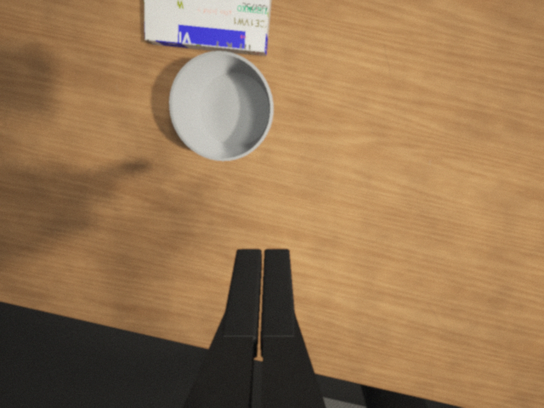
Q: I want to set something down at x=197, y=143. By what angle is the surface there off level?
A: around 88 degrees
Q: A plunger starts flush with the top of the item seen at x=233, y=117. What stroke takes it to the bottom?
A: around 6.8 centimeters
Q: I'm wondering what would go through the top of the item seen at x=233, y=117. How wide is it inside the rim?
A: around 8.5 centimeters
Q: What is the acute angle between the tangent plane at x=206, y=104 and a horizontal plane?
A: around 0 degrees
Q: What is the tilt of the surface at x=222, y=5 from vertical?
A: around 90 degrees
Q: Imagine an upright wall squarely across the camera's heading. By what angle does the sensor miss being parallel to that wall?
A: around 74 degrees
